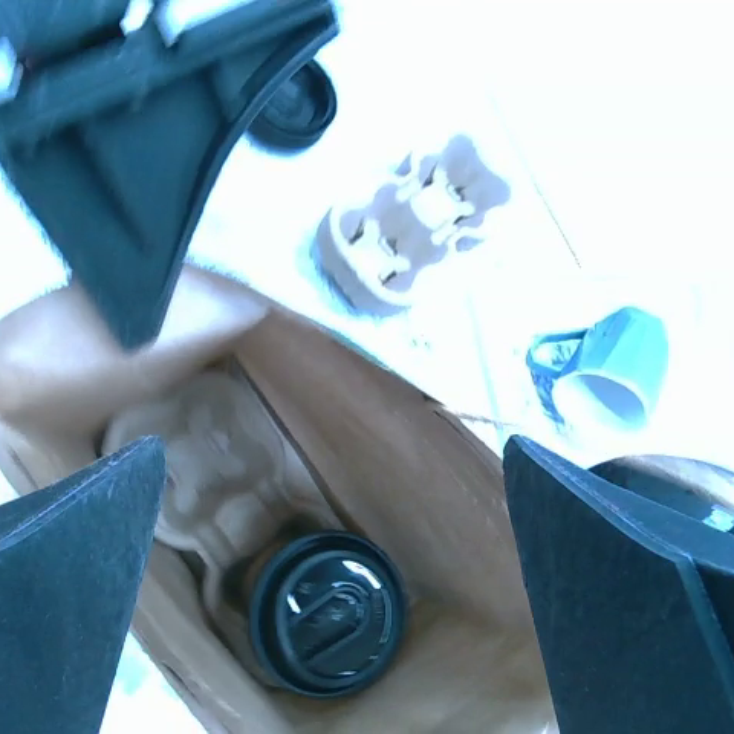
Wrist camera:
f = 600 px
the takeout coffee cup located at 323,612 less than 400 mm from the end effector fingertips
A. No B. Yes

B

